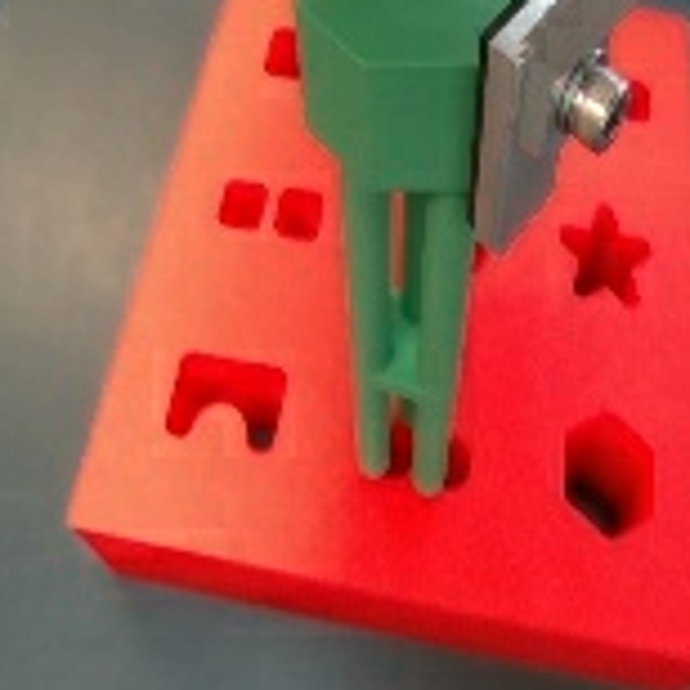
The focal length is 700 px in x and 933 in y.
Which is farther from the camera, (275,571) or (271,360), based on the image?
(271,360)

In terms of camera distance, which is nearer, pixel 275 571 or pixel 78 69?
pixel 275 571

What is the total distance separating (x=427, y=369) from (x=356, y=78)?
0.084m

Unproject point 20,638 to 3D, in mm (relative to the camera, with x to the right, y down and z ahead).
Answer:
(-126, 85, 286)

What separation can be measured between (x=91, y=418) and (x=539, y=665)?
20.3cm

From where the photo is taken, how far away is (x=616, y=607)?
230 millimetres

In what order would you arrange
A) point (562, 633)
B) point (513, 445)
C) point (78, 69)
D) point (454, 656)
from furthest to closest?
point (78, 69)
point (454, 656)
point (513, 445)
point (562, 633)

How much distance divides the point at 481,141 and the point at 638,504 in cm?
17.2

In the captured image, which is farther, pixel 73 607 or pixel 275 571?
pixel 73 607

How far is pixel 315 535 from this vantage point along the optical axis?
0.803ft

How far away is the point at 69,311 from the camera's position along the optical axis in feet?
1.108

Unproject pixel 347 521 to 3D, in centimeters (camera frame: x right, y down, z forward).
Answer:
(0.1, 4.6, 24.6)

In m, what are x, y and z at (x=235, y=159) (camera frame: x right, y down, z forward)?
(-0.048, -0.061, 0.305)

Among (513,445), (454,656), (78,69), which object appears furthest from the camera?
(78,69)

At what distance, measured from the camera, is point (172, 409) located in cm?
26.8

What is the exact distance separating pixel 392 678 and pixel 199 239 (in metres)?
0.151

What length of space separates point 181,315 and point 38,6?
0.229m

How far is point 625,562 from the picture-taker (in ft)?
0.772

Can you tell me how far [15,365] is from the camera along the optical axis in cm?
32.9

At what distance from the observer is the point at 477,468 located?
9.84 inches

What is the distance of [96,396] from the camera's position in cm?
32.1

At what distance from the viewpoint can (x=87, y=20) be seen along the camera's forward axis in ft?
1.341

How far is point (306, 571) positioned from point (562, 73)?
0.549 feet
